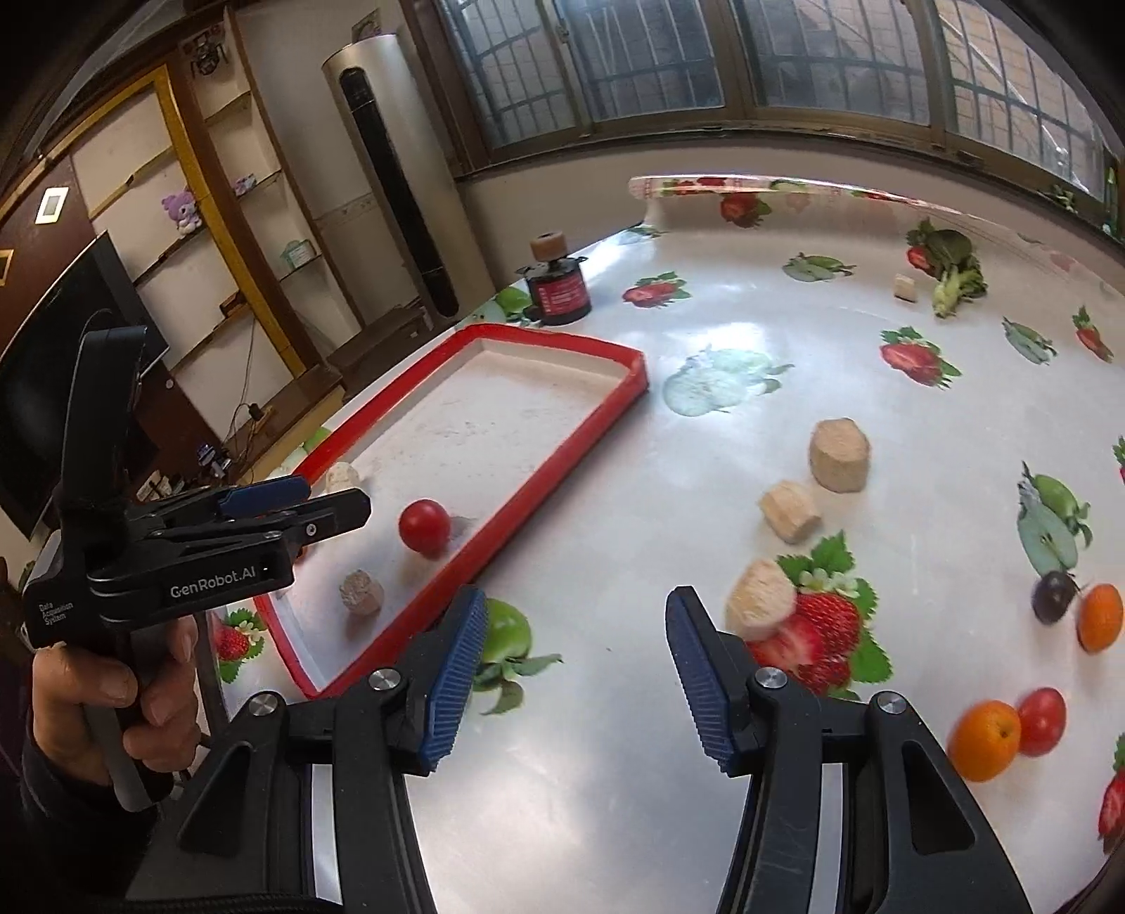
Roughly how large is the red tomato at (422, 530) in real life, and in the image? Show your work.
True size ~ 3.1 cm
Edges: (413, 549), (438, 503)
Apparent size = sqrt((438 - 413)**2 + (549 - 503)**2) = 52 px
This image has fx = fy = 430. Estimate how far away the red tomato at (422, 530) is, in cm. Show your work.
Depth = focal length * true size / apparent size = 430 * 3.1 / 52 = 25.6 cm
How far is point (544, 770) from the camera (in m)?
0.16
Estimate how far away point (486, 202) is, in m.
1.75
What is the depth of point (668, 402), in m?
0.29
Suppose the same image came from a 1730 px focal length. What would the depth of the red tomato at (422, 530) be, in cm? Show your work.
Depth = focal length * true size / apparent size = 1730 * 3.1 / 52 = 103.1 cm
